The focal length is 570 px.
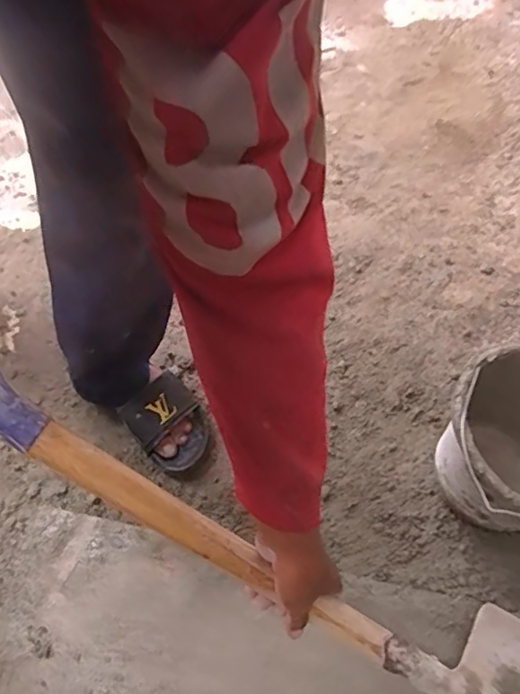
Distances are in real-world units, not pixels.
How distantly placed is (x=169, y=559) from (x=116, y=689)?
0.17 meters

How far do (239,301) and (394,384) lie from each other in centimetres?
62.3

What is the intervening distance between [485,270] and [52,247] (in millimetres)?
708

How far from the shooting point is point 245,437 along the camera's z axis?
1.256 feet

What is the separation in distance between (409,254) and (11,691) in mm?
896

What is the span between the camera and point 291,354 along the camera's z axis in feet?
1.11

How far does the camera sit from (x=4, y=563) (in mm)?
744

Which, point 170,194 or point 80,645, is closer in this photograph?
point 170,194

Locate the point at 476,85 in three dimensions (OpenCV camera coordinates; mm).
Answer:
(457, -538, 1335)

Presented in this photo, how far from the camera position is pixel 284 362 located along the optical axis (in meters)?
0.34

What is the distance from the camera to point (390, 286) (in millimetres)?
986

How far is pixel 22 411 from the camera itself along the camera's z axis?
18.16 inches

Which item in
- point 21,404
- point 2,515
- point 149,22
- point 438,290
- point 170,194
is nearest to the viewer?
point 149,22

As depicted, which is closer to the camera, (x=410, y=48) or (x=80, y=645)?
(x=80, y=645)

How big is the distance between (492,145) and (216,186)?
1.11 meters

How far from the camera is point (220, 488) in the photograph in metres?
0.82

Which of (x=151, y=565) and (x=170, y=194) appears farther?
(x=151, y=565)

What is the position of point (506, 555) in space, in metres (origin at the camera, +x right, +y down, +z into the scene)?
(0.324, 0.278, 0.722)

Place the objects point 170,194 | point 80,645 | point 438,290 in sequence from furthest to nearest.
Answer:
point 438,290, point 80,645, point 170,194

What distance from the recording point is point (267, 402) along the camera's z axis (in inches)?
13.93

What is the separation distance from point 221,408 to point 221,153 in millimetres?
192

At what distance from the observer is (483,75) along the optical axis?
133.9 cm

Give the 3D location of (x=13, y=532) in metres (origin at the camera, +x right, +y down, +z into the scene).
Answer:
(-0.361, 0.272, 0.775)
